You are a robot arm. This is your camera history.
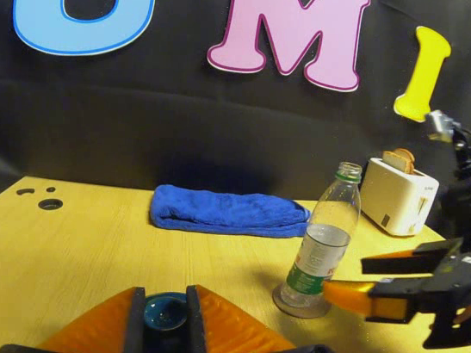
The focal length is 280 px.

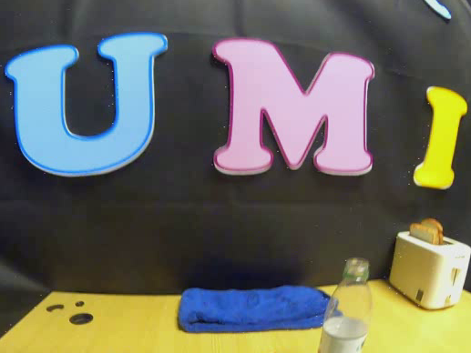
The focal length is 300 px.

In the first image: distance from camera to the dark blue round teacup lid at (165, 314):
4.1 in
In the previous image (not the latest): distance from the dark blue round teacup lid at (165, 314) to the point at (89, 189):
24.9 in
